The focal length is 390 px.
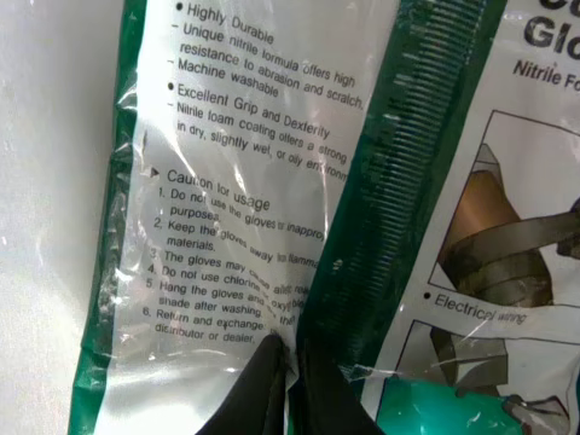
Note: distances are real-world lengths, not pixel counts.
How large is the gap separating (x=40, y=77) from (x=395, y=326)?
0.10 metres

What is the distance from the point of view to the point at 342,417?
5.8 cm

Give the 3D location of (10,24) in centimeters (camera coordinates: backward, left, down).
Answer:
(-8.0, 5.8, -4.0)

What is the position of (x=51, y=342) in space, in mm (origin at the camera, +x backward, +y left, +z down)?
(-96, 59, 31)

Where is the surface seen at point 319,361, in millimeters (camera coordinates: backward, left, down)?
(-77, -6, 28)

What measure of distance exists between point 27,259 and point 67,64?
4.6cm

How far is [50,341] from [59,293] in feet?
0.04

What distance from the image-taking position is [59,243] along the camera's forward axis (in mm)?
91

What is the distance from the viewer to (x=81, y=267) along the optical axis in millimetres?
93

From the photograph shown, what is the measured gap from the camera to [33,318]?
0.09m

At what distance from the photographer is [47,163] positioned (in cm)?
8.7

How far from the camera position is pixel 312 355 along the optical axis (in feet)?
0.26

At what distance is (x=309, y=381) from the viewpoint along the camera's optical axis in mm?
71

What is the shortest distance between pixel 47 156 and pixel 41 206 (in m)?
0.01

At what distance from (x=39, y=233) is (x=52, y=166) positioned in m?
0.02

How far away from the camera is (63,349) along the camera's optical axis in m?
0.10

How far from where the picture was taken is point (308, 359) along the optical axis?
79mm
